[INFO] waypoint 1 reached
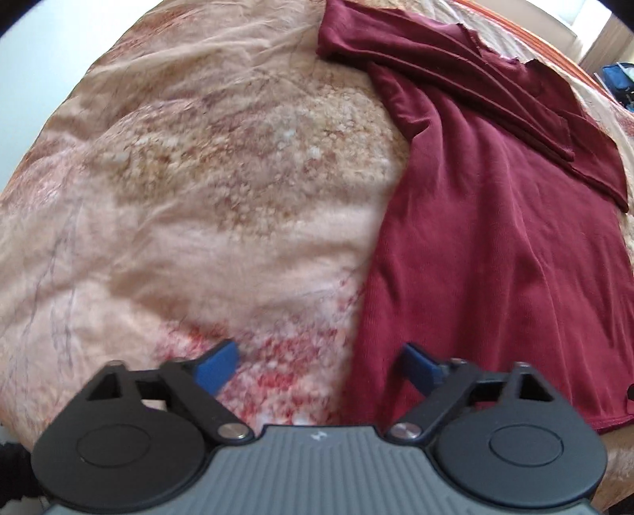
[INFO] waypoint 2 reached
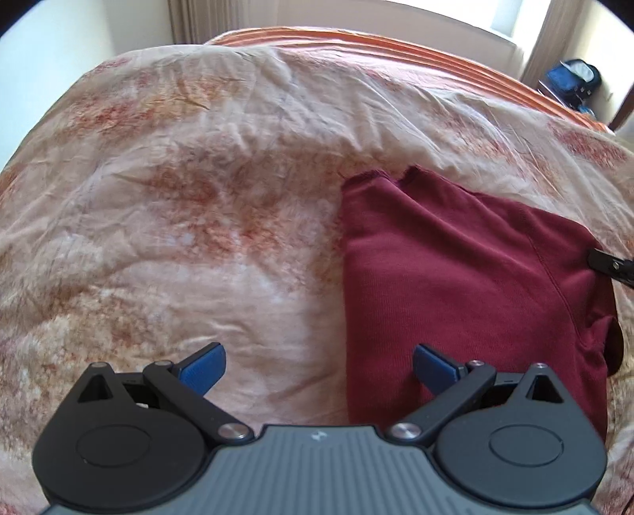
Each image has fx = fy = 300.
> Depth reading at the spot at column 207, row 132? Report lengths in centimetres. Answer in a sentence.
As far as I can tell, the spot at column 207, row 132 is 27.5 cm from the camera.
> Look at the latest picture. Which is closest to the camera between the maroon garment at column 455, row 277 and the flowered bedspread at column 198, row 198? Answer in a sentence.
Between the maroon garment at column 455, row 277 and the flowered bedspread at column 198, row 198, the lens is nearest to the maroon garment.
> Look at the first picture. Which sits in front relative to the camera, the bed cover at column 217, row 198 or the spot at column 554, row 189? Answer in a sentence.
Of the two, the bed cover at column 217, row 198 and the spot at column 554, row 189, the one nearest the camera is the bed cover at column 217, row 198.
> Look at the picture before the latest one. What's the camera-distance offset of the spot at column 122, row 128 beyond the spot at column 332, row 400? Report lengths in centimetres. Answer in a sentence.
Taking the spot at column 332, row 400 as the reference, the spot at column 122, row 128 is farther away by 5.8 cm.
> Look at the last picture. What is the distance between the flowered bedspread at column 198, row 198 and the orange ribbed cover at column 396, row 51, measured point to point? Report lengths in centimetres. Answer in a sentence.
Going straight from the flowered bedspread at column 198, row 198 to the orange ribbed cover at column 396, row 51 covers 102.0 cm.
